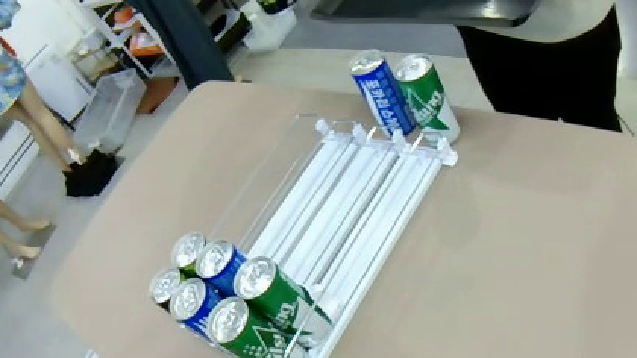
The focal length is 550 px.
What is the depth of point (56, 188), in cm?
316.5
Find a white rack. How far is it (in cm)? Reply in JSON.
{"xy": [338, 213], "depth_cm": 76.3}
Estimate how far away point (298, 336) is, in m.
0.61
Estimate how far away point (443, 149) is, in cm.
72.4
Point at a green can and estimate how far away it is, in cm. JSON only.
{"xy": [419, 79], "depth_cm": 66.6}
